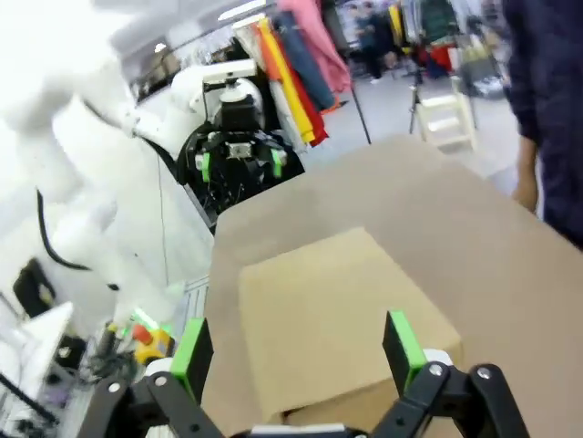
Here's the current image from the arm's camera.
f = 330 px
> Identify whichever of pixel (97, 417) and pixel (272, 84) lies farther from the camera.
pixel (272, 84)
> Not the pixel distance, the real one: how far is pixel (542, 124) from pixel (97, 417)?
24.3 inches
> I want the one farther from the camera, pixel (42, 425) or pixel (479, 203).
pixel (42, 425)
